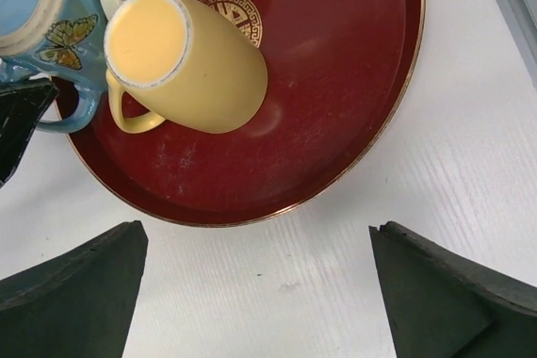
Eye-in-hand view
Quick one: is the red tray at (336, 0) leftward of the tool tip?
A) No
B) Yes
A)

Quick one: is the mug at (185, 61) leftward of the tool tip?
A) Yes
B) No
A)

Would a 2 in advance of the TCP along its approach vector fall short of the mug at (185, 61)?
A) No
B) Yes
B)

